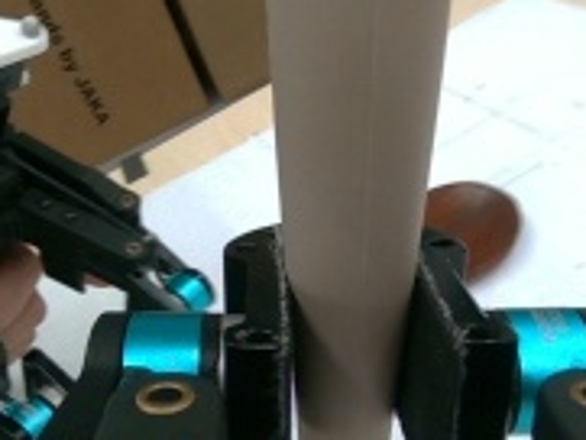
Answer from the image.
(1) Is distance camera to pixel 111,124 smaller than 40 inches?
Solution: No
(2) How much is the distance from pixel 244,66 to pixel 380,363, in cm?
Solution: 205.8 centimetres
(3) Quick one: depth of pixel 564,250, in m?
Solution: 0.370 metres
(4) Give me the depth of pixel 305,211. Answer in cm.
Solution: 8.0 centimetres
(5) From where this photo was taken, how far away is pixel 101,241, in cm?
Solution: 24.2 centimetres
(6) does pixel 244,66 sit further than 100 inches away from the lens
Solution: No
